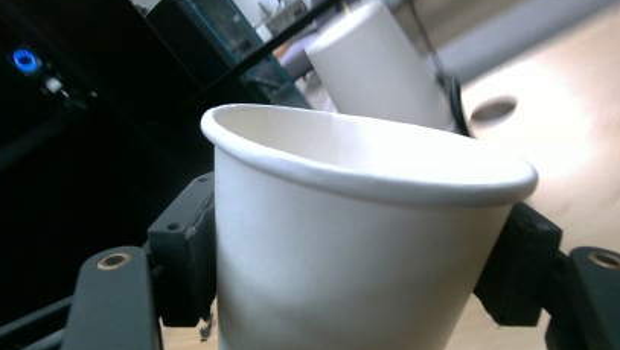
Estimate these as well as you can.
> Pick the nearer of pixel column 578, row 113 and pixel column 255, row 8. Format: JSON
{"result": "pixel column 578, row 113"}
> Compare pixel column 436, row 107 with pixel column 174, row 55: which one is closer to the camera? Format: JSON
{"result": "pixel column 436, row 107"}
> Work out how far pixel column 284, row 75 is from the camera's viewpoint. [inches] Format: JSON
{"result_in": 78.9}
